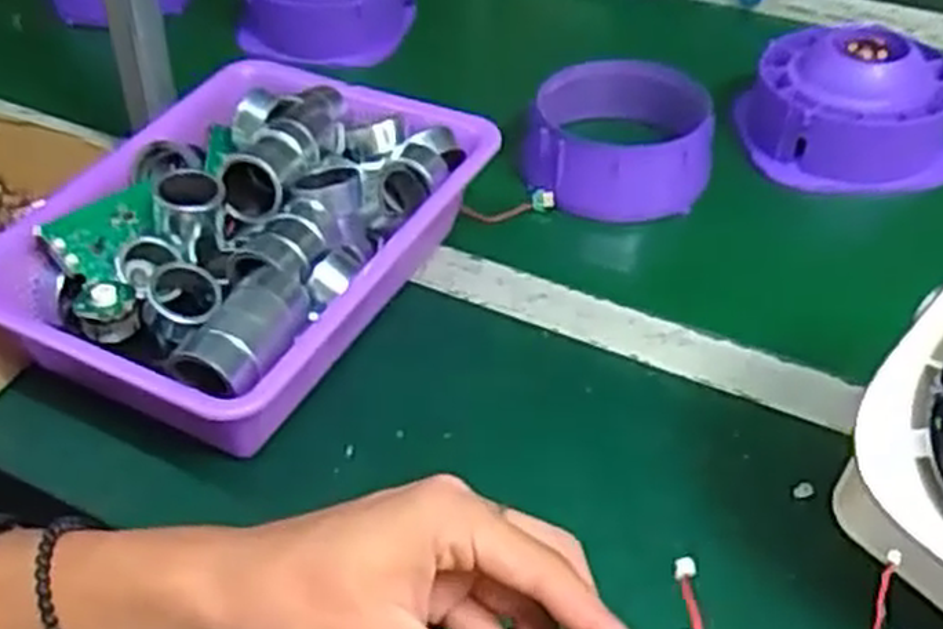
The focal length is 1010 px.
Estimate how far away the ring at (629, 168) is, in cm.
67.6
